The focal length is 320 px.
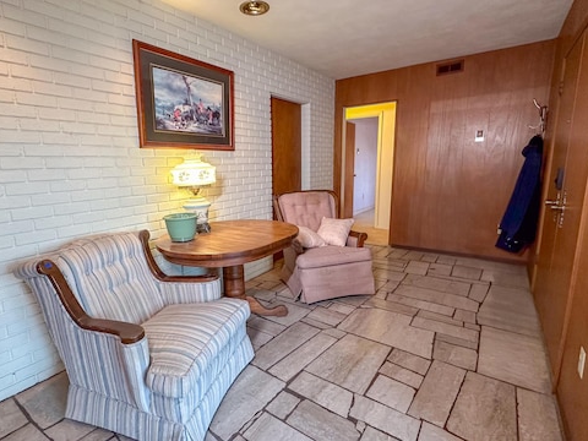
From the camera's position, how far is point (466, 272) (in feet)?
12.3

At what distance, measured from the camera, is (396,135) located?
4.49 meters

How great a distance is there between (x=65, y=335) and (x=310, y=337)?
5.08 feet

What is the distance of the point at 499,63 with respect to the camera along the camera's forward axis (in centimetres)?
380

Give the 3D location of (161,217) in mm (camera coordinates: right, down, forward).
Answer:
(-1058, -24, 2387)

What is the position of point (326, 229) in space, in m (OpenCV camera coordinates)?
(0.30, 0.09, 3.18)

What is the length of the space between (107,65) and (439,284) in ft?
11.4

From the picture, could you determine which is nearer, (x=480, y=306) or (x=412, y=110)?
(x=480, y=306)

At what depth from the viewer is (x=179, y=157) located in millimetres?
2471

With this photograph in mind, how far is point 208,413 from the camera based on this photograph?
1.48m

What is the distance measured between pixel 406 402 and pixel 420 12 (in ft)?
9.32

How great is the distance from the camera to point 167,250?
1.87 m

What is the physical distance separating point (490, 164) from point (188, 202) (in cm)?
356

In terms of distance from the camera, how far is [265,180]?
11.5 feet

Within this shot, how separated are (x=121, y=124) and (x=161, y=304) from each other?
124cm

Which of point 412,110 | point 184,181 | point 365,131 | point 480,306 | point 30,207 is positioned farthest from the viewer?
point 365,131

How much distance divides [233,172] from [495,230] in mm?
3226

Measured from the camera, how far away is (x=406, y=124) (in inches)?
173

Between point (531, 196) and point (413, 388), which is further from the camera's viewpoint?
point (531, 196)

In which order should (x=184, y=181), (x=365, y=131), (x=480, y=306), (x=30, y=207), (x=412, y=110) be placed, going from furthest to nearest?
(x=365, y=131)
(x=412, y=110)
(x=480, y=306)
(x=184, y=181)
(x=30, y=207)

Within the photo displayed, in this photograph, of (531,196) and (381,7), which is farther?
(531,196)

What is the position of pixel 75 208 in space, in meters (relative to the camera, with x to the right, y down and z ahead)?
(-1.37, -0.07, 1.83)

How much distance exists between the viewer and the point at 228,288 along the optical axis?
2.35 metres
